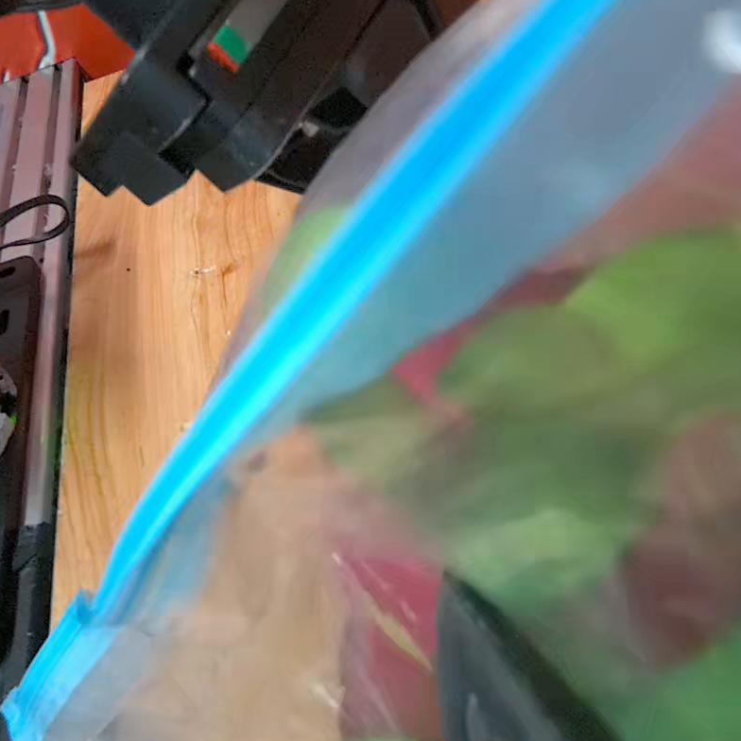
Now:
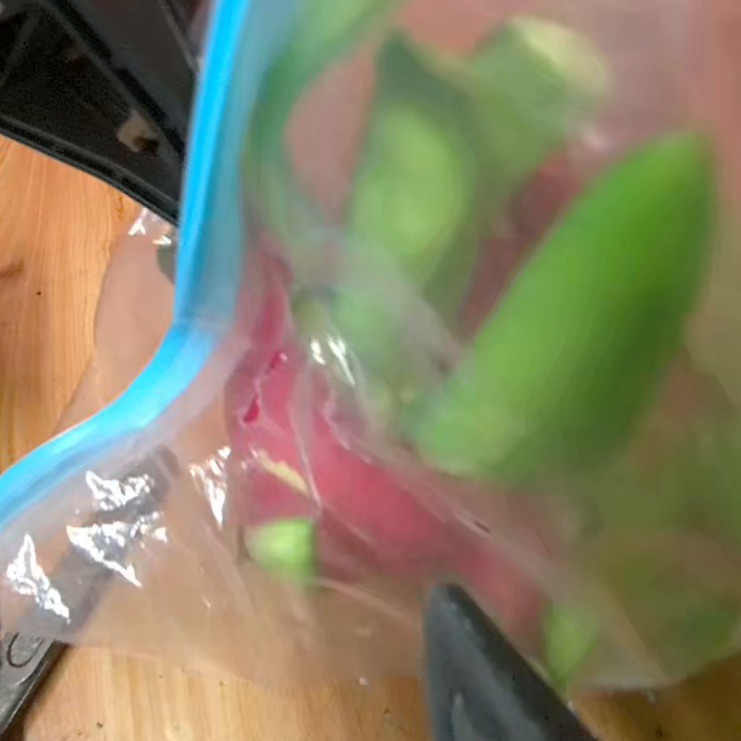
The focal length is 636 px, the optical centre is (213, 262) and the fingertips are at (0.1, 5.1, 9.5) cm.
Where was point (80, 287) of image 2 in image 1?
[168, 264]
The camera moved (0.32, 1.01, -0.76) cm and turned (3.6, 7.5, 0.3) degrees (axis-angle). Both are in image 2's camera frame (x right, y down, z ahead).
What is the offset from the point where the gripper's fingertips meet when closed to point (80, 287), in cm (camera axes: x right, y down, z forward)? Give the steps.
In image 1: (168, 264)
Lens distortion: small, but non-square pixels can throw off triangulation
Depth ≈ 34.4 cm
Right of the camera = (x - centre x) * depth / focal length = (80 - 213) * 34.4 / 636 = -7.2 cm
Down from the camera = (y - centre y) * depth / focal length = (287 - 262) * 34.4 / 636 = 1.4 cm
Offset = (right, down, depth) - fingertips = (-7.2, 1.4, 34.4) - (0.1, 5.1, 9.5) = (-7.3, -3.7, 24.9) cm
Between the fingers? no
